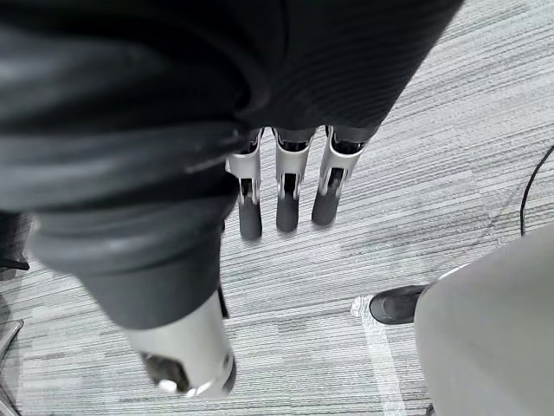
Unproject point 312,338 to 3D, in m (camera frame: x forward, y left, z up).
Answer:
(0.580, -0.097, -0.264)

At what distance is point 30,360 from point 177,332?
1325 mm

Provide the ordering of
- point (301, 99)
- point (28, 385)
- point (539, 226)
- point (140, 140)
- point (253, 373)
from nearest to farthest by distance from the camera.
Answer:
1. point (140, 140)
2. point (301, 99)
3. point (539, 226)
4. point (253, 373)
5. point (28, 385)

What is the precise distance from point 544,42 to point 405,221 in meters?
0.44

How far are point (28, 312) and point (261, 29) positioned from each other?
1.38 meters

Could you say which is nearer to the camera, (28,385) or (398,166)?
(398,166)

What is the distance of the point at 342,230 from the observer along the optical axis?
58.9cm

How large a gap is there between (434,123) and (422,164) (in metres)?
0.09

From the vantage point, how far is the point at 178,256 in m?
0.06

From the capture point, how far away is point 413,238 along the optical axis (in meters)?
0.53

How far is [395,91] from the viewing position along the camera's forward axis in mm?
72

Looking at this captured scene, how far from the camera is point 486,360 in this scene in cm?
15.5

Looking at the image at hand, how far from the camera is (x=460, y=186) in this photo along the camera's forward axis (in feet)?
1.70

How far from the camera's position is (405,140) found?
0.56 m

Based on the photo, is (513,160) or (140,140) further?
(513,160)

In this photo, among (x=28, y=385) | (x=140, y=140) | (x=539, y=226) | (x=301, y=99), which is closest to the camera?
(x=140, y=140)

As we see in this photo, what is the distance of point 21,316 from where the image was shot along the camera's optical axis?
1.01 m

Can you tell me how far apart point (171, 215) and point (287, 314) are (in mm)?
604

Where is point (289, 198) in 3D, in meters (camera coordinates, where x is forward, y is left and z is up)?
(0.163, -0.013, 0.013)

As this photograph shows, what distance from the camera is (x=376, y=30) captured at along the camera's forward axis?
0.160 feet

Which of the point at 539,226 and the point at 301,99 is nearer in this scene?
the point at 301,99

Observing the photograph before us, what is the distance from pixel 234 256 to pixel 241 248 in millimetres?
28

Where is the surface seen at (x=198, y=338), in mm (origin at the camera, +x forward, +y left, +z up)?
(67, 18, -31)
